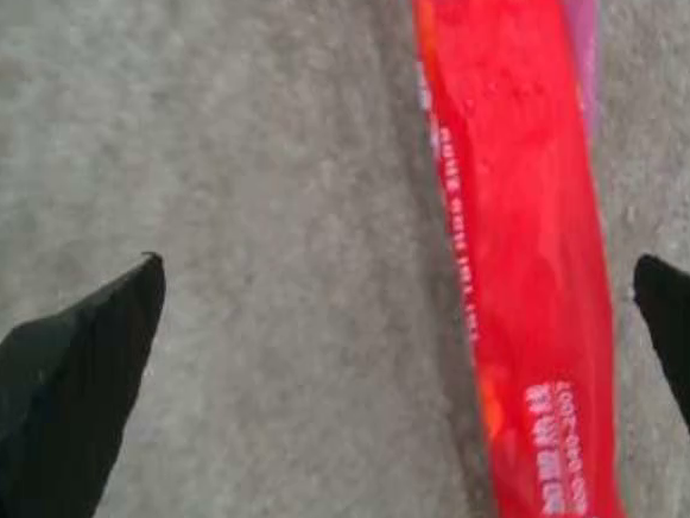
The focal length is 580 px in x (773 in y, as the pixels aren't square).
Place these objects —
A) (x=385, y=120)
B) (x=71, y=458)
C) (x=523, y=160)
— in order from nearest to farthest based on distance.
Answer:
(x=71, y=458), (x=523, y=160), (x=385, y=120)

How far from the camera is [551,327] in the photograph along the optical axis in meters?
0.186

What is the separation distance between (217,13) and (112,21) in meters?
0.043

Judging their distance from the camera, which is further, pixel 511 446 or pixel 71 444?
pixel 511 446

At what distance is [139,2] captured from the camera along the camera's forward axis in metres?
0.244

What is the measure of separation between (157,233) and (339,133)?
80mm

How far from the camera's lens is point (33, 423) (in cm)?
7.9

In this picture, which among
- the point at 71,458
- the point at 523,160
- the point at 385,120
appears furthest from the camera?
the point at 385,120

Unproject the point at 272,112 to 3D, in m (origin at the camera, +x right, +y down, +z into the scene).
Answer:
(-0.030, -0.046, 0.242)

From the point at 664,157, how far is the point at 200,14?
0.669 feet

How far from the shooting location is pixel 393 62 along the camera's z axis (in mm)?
247

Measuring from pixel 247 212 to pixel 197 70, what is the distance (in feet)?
0.162

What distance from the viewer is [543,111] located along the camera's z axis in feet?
0.618

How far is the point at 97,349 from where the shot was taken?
0.098 metres

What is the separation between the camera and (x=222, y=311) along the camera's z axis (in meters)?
0.232

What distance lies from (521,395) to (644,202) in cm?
10.3

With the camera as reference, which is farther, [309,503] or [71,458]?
[309,503]

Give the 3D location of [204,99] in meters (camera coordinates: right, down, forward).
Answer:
(-0.058, -0.049, 0.241)

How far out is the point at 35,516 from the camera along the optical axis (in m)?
0.079

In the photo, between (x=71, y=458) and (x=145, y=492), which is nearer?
(x=71, y=458)

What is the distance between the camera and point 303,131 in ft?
0.793

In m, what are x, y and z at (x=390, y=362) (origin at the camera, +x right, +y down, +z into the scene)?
(0.018, 0.031, 0.233)

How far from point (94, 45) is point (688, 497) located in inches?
11.08
